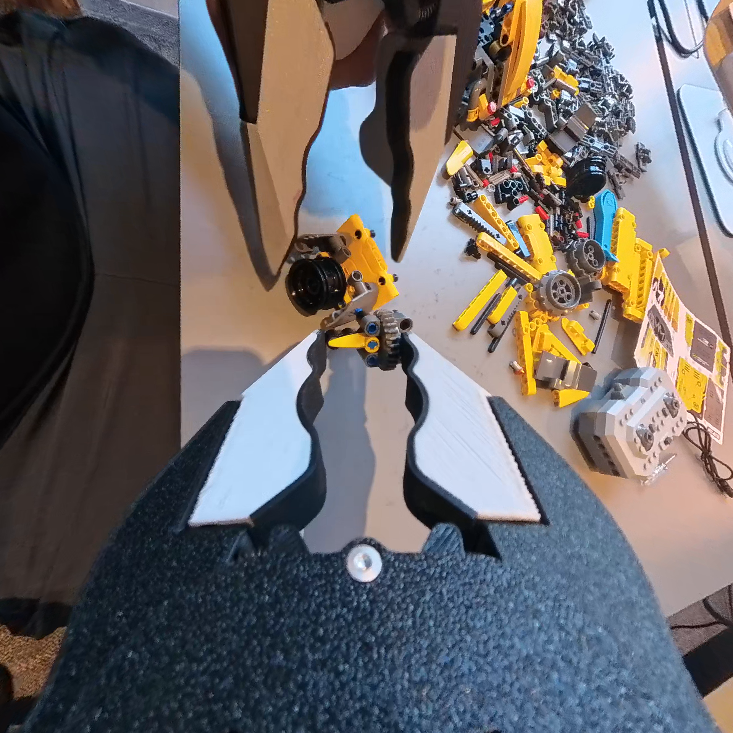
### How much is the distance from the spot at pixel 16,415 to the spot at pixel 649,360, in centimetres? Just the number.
52.9

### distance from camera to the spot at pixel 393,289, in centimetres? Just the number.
19.1

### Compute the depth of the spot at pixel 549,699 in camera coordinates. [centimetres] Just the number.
3.8

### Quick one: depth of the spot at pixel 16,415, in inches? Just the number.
8.1

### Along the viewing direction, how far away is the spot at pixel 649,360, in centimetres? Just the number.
30.7

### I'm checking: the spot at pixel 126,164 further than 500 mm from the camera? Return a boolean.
false

